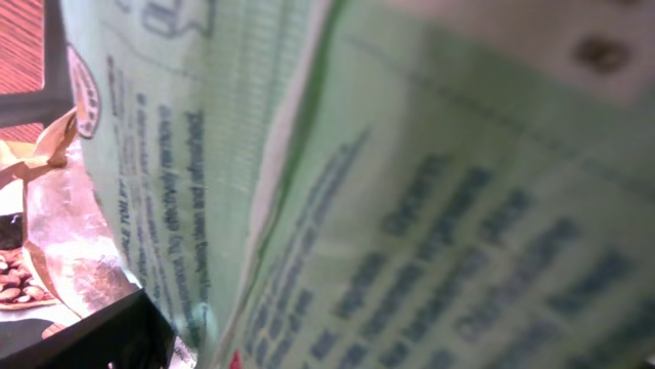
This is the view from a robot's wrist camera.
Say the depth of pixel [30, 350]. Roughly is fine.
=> Approximately 60 millimetres.
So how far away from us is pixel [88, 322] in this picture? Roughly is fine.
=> Approximately 69 millimetres.
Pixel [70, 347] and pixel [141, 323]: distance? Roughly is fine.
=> Approximately 21 millimetres.
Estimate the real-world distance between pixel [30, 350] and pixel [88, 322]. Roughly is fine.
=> Approximately 10 millimetres.
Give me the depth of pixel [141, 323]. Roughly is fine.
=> Approximately 81 millimetres.
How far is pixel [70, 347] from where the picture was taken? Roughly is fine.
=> Approximately 61 millimetres.
